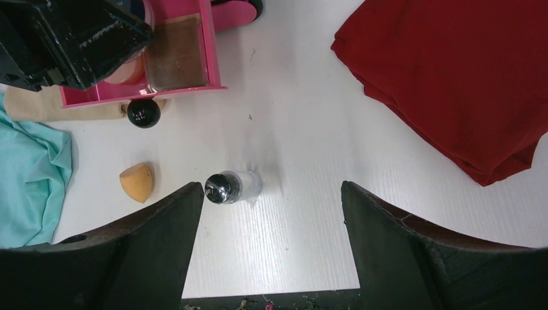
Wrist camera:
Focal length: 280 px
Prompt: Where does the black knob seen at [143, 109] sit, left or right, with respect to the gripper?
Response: Left

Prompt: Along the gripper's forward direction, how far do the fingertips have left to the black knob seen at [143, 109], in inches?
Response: Around 4.7 inches

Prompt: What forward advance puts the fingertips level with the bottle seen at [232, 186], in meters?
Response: Around 0.068 meters

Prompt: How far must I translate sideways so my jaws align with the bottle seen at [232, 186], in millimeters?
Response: 37 millimeters to the left

